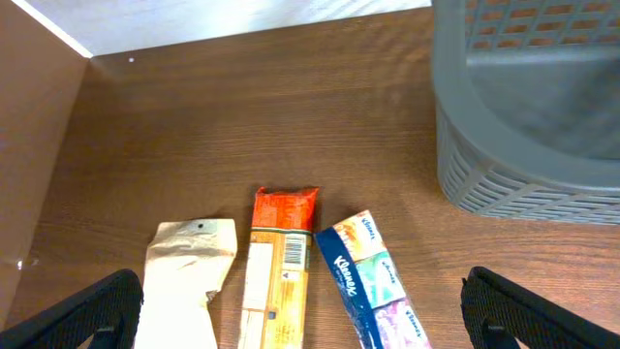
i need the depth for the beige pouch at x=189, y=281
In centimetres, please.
40.9 centimetres

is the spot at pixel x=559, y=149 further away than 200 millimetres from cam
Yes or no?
yes

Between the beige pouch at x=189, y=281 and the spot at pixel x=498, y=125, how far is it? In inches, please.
15.5 inches

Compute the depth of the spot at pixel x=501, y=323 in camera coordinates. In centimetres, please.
7.8 centimetres

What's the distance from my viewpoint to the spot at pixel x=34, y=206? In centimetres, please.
54.2 centimetres

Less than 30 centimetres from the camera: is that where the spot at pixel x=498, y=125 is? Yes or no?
yes

